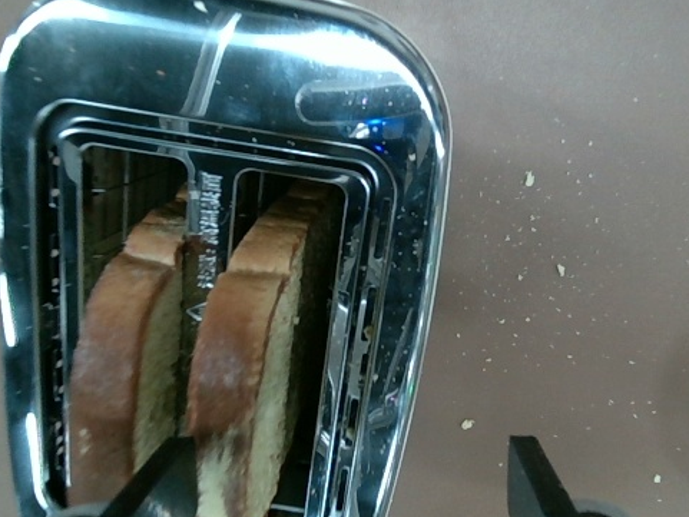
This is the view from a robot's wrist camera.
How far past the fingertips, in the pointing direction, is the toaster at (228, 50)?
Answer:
The toaster at (228, 50) is 1.2 cm ahead.
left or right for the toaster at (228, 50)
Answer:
Easy: left.
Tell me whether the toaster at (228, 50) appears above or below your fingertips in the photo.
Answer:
In the photo, the toaster at (228, 50) is above the fingertips.
